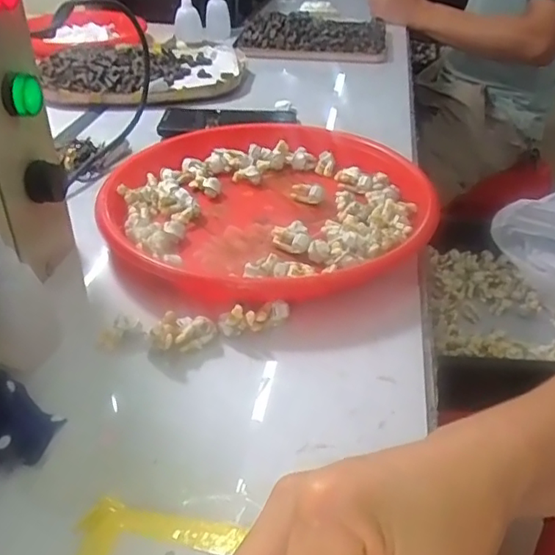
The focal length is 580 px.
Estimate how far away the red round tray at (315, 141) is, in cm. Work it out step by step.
Edge pixels: (93, 213), (439, 213)
True size ~ 31.6 cm
Size in pixels = 439 - 93 = 346 px
Depth = focal length * true size / size in pixels = 580 * 31.6 / 346 = 53.0 cm
